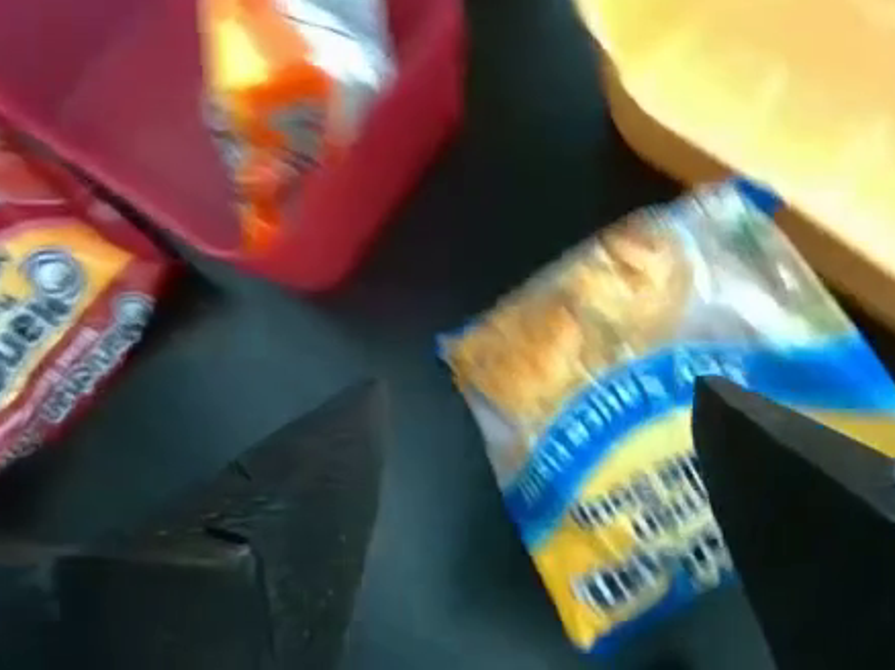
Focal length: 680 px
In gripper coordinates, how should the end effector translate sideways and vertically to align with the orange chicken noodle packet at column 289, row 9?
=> left: 6.5 cm, then up: 6.6 cm
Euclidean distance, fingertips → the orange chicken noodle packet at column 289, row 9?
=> about 13.7 cm
